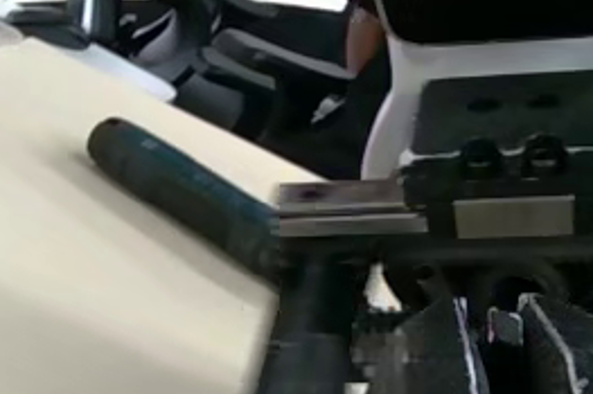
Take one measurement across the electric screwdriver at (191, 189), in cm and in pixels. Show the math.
True span ≈ 3.7 cm
Endpoints: (172, 219), (206, 168)
Apparent span = √((206 − 172)² + (219 − 168)²) = 61 px
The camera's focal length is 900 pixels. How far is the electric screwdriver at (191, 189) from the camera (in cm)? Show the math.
Distance = focal length × true span ÷ apparent span = 900 × 3.7 ÷ 61 = 54.6 cm
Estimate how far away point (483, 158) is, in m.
0.138
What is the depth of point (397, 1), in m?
0.140
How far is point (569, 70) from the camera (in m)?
0.149
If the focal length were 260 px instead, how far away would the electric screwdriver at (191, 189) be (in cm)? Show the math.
Distance = focal length × true span ÷ apparent span = 260 × 3.7 ÷ 61 = 15.8 cm
